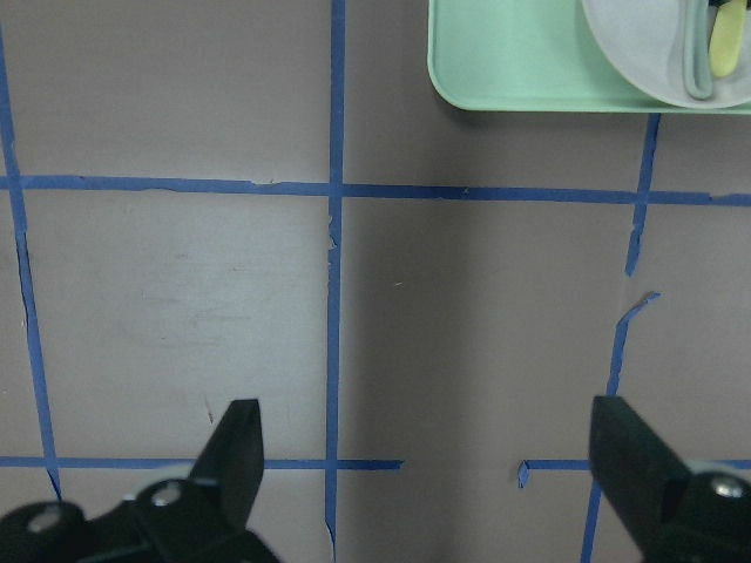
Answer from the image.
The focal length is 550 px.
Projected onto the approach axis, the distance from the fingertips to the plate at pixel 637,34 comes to 27.5 cm.
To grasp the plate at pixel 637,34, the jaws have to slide right.
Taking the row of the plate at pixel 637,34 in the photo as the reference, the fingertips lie below it.
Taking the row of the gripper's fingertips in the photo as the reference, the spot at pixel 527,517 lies below it.
